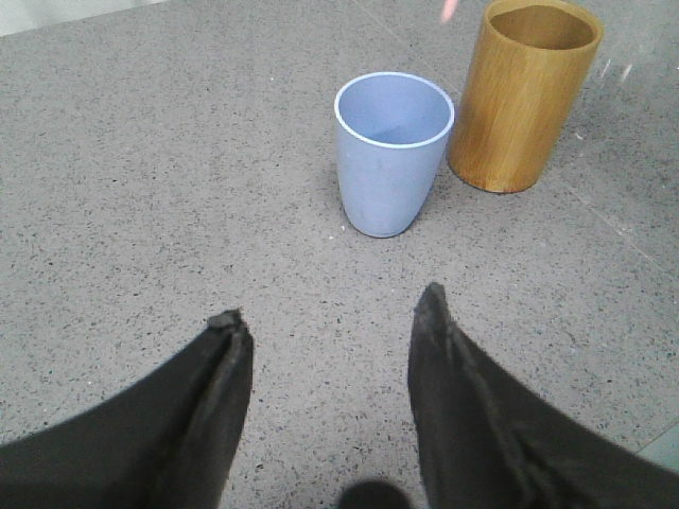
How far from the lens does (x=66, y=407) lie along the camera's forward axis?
0.314 m

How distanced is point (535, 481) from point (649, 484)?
0.013m

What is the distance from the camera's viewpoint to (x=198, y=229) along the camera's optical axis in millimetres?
405

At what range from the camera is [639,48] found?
1.932 feet

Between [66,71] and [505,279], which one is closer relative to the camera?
[505,279]

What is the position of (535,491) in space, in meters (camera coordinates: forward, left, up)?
(0.065, -0.024, -0.032)

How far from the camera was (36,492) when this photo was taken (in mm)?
55

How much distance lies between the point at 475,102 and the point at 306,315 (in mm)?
203

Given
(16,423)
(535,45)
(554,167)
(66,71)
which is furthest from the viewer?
(66,71)

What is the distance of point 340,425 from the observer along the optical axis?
31.1 cm

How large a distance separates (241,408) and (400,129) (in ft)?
1.003

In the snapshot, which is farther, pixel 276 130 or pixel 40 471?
pixel 276 130

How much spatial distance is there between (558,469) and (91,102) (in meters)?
0.534

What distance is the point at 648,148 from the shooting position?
1.568ft

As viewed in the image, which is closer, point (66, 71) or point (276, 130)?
point (276, 130)

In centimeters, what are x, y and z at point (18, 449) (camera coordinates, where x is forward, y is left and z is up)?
(6.3, 3.9, -2.6)

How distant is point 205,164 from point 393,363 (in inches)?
9.31

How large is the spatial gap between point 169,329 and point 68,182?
17.4 cm

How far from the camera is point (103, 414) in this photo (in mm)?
72

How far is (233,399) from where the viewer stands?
9.7 centimetres

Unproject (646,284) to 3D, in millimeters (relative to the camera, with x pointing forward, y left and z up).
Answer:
(382, -223, -39)

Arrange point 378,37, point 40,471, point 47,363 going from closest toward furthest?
point 40,471, point 47,363, point 378,37

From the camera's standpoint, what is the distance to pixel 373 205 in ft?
1.191
